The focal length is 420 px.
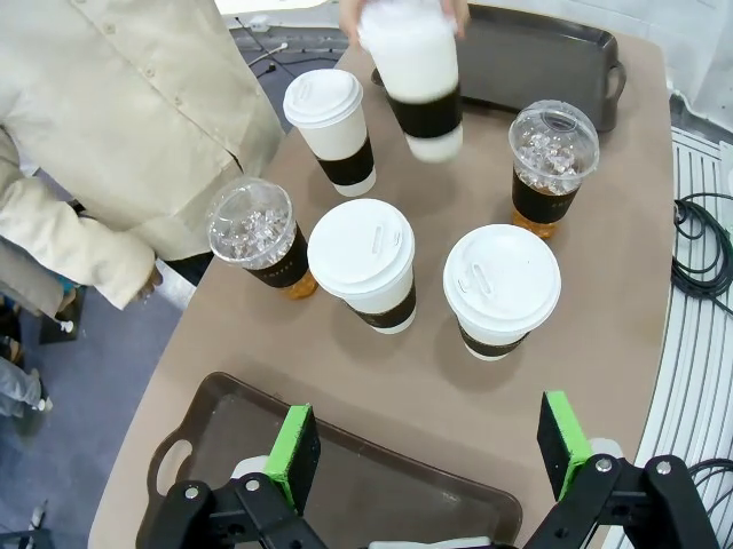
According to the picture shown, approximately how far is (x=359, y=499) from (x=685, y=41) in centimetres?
166.7

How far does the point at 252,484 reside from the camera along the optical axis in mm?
93

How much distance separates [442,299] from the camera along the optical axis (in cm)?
47.5

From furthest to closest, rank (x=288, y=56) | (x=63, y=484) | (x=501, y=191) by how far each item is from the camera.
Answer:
(x=288, y=56)
(x=63, y=484)
(x=501, y=191)

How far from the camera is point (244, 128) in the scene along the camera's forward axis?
60.9 cm

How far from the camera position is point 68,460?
142.3cm

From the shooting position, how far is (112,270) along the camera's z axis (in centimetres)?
54.1

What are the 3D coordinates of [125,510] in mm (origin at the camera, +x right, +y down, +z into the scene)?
(-332, 319, 443)

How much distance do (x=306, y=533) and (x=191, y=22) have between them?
60.8 cm

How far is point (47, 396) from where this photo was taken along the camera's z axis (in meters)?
1.585

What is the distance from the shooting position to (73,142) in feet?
1.378

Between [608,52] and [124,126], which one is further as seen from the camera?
[608,52]

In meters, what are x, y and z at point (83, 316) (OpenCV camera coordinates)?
(-1.390, 0.176, 1.710)

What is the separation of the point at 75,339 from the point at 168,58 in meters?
1.781

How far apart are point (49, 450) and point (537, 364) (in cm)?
213.1

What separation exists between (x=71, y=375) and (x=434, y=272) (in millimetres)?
1908

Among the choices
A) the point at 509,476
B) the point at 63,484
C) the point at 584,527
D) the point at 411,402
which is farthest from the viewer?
the point at 63,484

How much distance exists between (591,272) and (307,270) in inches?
13.26

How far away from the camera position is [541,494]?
14.33 inches

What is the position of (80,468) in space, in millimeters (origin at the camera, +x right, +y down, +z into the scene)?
(-1263, 834, 1397)

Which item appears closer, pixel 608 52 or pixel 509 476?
pixel 509 476

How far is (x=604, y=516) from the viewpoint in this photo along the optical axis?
0.081 meters

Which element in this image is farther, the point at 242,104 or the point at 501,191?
the point at 242,104
